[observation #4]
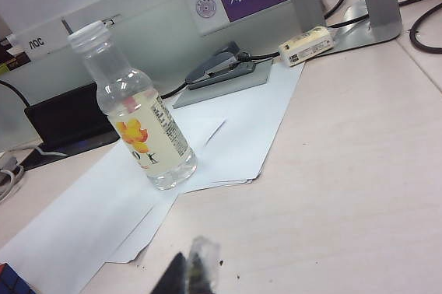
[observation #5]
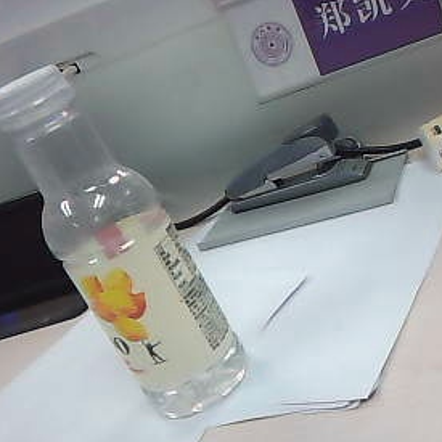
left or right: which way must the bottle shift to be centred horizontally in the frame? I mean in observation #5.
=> right
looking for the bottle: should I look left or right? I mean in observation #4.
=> left
